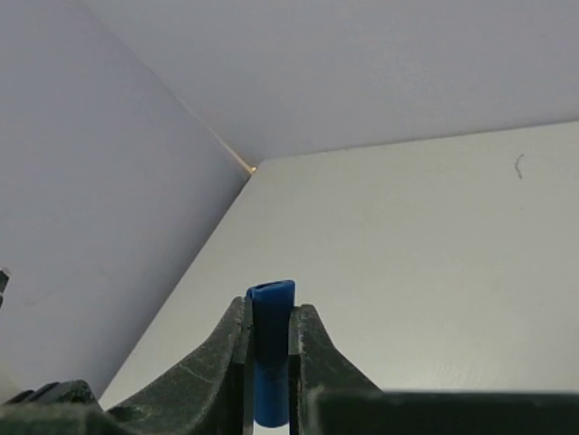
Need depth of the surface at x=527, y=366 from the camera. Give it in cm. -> 40.7 centimeters
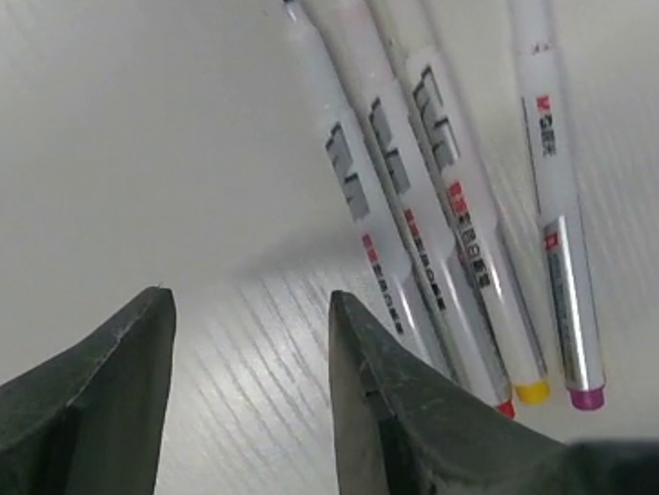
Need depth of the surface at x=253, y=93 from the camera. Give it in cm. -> 17.4 centimeters
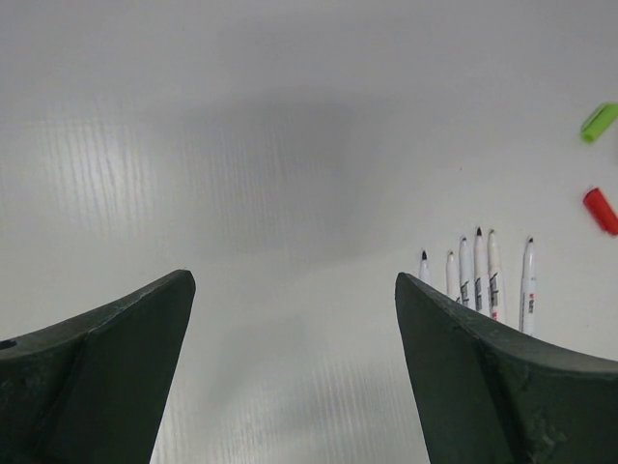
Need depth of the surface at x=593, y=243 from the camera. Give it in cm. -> 31.0 centimeters
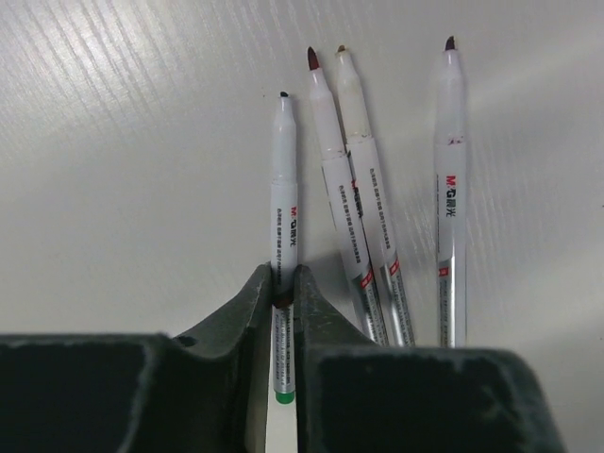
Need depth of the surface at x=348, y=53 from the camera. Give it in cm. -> 11.9 centimeters
